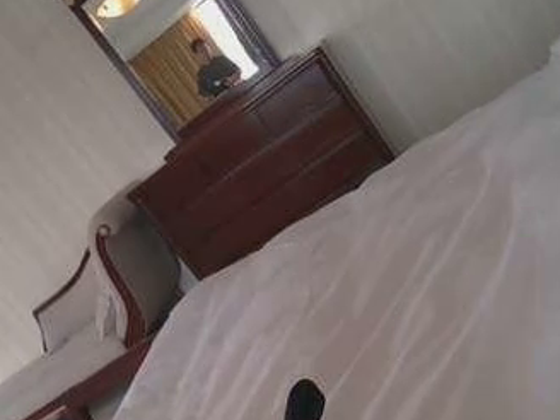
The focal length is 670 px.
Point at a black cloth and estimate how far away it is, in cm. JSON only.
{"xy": [221, 70], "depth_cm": 343.9}
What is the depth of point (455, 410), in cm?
67.2
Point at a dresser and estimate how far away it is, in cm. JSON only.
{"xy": [284, 145], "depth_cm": 311.6}
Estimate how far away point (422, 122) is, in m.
3.457
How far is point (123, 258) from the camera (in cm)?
325.0
